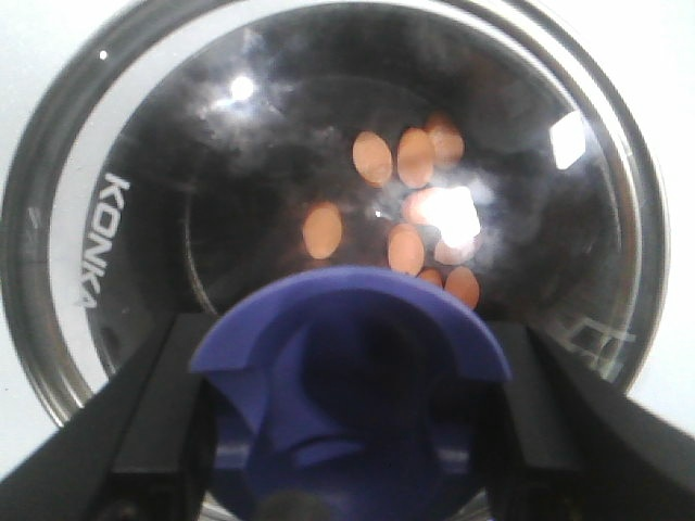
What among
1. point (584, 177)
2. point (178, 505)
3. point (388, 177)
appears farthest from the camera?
point (388, 177)

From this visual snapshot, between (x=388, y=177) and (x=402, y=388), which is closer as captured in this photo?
(x=402, y=388)

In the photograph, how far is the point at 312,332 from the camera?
0.093 metres

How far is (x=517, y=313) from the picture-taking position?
251mm

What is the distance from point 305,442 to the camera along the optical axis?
9.8cm

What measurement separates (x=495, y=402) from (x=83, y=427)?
6.5cm

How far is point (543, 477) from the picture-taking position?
7.8cm

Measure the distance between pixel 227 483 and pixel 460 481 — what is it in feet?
0.137

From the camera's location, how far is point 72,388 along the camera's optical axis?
0.644 feet

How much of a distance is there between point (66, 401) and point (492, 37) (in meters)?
0.213

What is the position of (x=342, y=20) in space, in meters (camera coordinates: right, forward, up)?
(-0.002, 0.217, 0.088)

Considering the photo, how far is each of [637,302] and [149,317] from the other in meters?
0.207

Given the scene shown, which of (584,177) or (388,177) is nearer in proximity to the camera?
(584,177)

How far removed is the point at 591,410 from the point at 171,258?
0.196m

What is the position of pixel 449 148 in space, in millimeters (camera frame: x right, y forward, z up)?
(47, 249, 41)

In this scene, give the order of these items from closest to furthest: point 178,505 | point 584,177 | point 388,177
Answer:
point 178,505 → point 584,177 → point 388,177

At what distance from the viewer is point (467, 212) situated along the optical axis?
10.00 inches

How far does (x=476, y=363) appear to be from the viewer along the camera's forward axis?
91 mm

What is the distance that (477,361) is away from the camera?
9.0 centimetres

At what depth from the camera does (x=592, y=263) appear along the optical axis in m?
0.233

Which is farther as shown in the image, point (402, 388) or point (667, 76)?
point (667, 76)

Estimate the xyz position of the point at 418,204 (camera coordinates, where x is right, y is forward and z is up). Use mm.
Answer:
(33, 252, 15)

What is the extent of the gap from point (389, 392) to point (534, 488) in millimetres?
28
